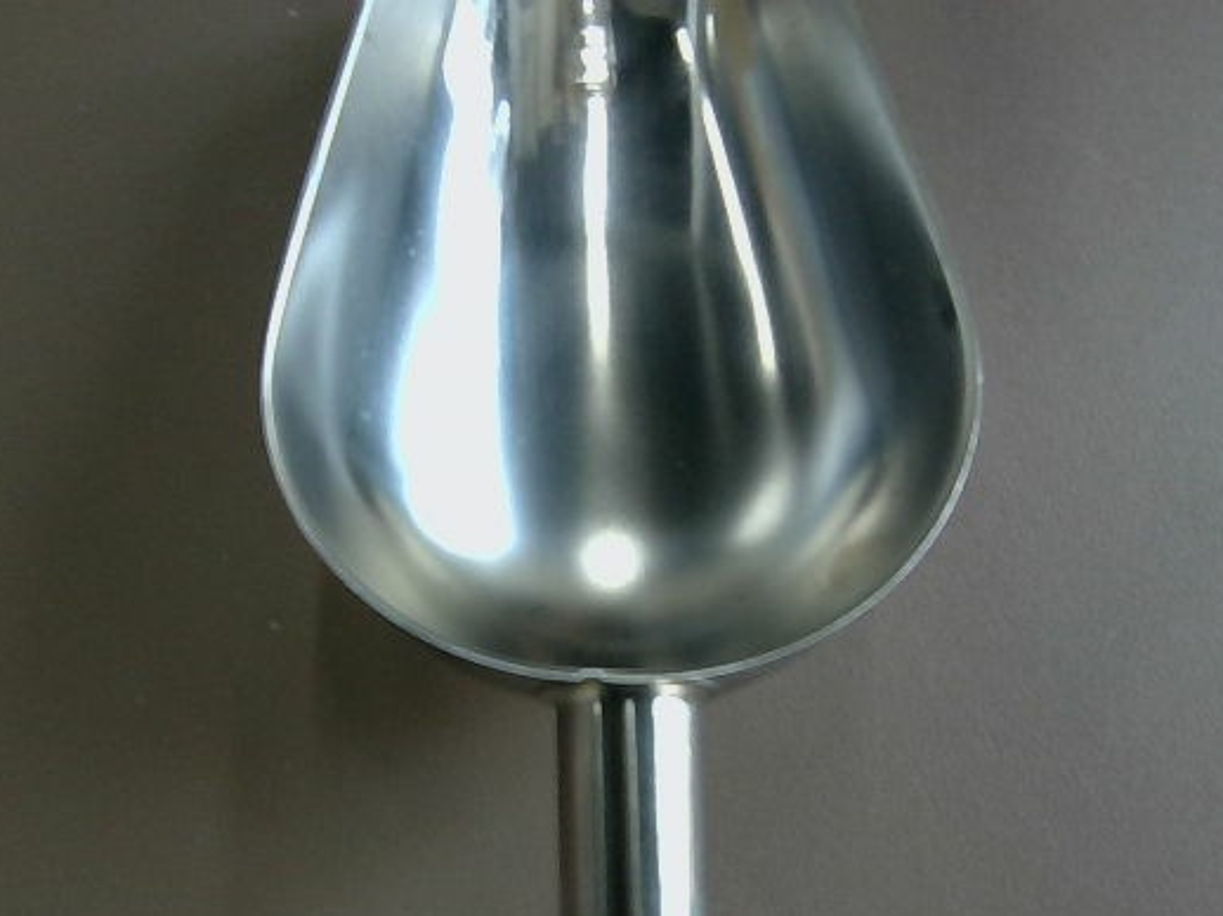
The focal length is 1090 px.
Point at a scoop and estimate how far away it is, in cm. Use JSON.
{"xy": [622, 383], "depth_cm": 14.6}
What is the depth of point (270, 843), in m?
0.19
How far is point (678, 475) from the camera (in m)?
0.14
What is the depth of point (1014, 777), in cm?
18.3
